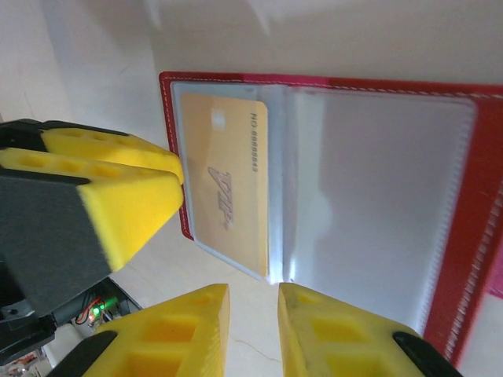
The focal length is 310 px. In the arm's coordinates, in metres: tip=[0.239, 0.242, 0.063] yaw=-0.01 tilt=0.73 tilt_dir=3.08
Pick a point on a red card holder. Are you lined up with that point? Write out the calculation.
Red card holder: pixel (475, 225)
Where the gripper would land, going straight down: (324, 241)
Error right in the picture ≈ 0.045 m
Error up in the picture ≈ 0.026 m
Picture right, in the arm's axes = (cos(yaw), sin(yaw)) = (cos(-0.01), sin(-0.01)) = (1.000, -0.010)
Picture up, in the arm's axes = (-sin(yaw), cos(yaw)) = (0.010, 1.000)
Move = error right × picture right + error up × picture up = 0.045 × (1.000, -0.010) + 0.026 × (0.010, 1.000) = (0.045, 0.026) m
Target = tip + move = (0.239, 0.242) + (0.045, 0.026) = (0.284, 0.268) m
Length of the move = √(0.045² + 0.026²) = 0.052 m
Lined up (within 0.02 m)? 0.052 ≥ 0.02, so no
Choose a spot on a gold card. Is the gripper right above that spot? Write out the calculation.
Gold card: pixel (224, 129)
Where the gripper would land, going straight down: (324, 241)
Error right in the picture ≈ -0.052 m
Error up in the picture ≈ 0.036 m
Picture right, in the arm's axes = (cos(yaw), sin(yaw)) = (cos(-0.01), sin(-0.01)) = (1.000, -0.010)
Picture up, in the arm's axes = (-sin(yaw), cos(yaw)) = (0.010, 1.000)
Move = error right × picture right + error up × picture up = -0.052 × (1.000, -0.010) + 0.036 × (0.010, 1.000) = (-0.052, 0.037) m
Target = tip + move = (0.239, 0.242) + (-0.052, 0.037) = (0.187, 0.279) m
Length of the move = √((-0.052)² + 0.037²) = 0.064 m
Lined up (within 0.02 m)? 0.064 ≥ 0.02, so no
